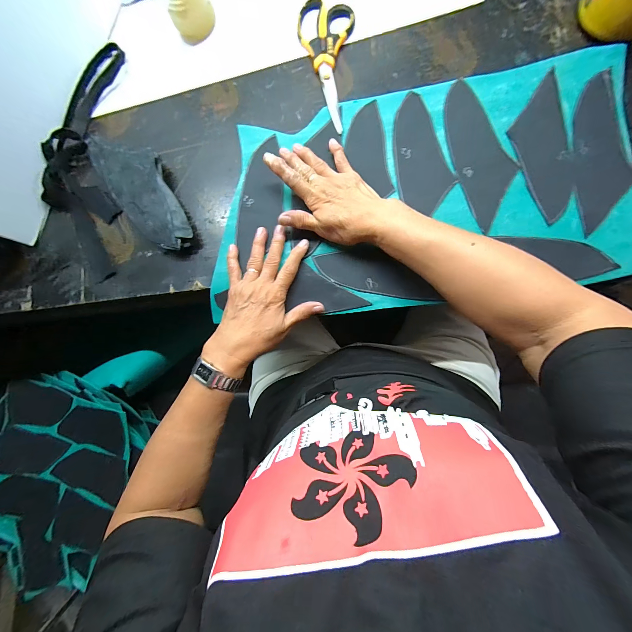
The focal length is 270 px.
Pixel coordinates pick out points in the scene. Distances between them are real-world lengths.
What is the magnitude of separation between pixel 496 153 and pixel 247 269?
35.6cm

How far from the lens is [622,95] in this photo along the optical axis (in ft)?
1.137

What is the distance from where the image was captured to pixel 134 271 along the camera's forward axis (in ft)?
1.268

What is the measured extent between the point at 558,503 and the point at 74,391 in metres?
0.702

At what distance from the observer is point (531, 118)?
13.85 inches

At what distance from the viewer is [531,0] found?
37.2 cm

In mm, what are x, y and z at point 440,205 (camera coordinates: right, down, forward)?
(161, -144, 355)

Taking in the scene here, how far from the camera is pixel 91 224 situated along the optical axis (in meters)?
0.398

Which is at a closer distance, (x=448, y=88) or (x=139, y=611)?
(x=139, y=611)

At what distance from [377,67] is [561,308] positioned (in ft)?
1.302

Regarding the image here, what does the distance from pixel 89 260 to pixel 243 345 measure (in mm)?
272

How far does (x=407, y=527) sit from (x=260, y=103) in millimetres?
506

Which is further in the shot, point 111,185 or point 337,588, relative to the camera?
point 111,185

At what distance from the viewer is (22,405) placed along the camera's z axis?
59.9cm

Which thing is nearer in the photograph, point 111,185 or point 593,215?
point 593,215

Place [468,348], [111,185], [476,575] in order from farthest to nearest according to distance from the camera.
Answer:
[468,348] → [111,185] → [476,575]

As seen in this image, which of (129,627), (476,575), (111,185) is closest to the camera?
(476,575)

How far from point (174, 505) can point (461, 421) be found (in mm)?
309

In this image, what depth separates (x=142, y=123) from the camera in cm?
39.2

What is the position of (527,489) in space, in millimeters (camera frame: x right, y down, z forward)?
(123, 100, 159)

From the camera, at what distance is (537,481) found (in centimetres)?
16.0

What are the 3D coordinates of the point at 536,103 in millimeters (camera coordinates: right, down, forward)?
(284, -273, 352)

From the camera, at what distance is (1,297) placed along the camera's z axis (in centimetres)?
40.4
